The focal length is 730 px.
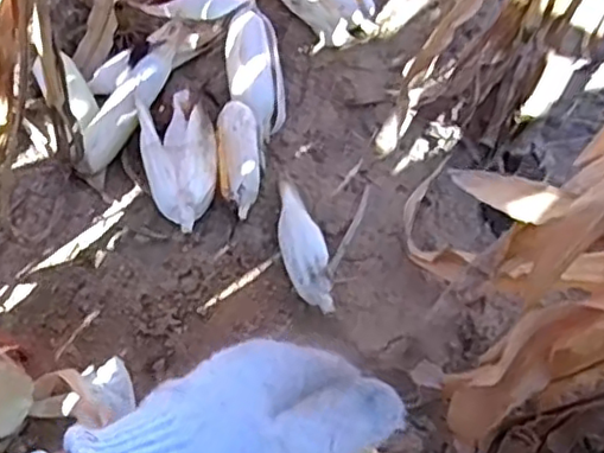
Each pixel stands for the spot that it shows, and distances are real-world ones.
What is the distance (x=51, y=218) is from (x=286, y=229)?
0.335m

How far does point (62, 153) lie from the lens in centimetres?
98.5

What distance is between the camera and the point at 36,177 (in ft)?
3.199

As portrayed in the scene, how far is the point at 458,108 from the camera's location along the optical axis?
3.483 feet

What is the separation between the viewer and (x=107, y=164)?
3.364ft

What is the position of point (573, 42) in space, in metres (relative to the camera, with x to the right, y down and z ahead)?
(0.351, -0.243, 0.991)

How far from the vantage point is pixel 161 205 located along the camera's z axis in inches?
37.43

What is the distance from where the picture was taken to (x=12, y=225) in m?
0.973

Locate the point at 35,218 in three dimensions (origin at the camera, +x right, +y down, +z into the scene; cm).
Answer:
(-37.8, -1.1, 99.0)

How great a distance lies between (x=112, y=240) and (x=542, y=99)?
2.044ft

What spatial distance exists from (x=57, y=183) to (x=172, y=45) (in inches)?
11.00

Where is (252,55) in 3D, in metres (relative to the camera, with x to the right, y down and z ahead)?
(-0.076, -0.253, 1.062)

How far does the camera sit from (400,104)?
106.0cm

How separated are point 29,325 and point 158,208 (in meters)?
0.223

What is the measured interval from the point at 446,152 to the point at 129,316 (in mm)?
517

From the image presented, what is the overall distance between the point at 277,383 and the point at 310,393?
0.050 feet

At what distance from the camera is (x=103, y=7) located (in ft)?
3.687

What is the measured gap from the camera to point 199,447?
29.1cm
